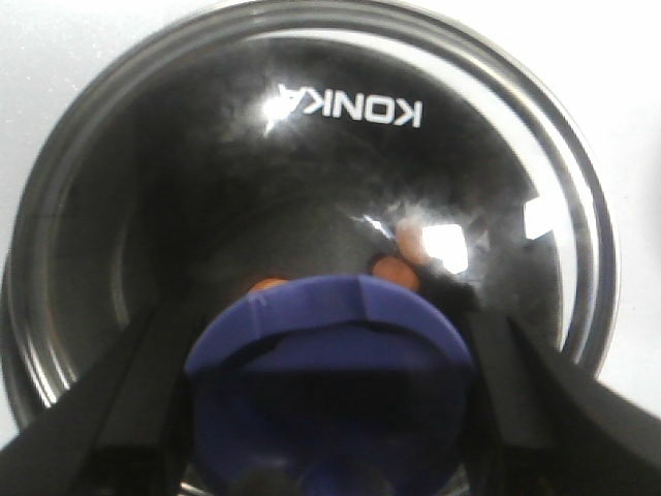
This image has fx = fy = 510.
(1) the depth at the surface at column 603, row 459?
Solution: roughly 68 millimeters
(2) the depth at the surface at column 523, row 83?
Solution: roughly 183 millimeters
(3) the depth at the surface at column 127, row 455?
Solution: roughly 72 millimeters
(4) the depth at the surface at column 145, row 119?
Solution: roughly 167 millimeters
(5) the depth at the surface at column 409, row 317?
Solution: roughly 89 millimeters
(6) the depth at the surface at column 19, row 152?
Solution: roughly 217 millimeters
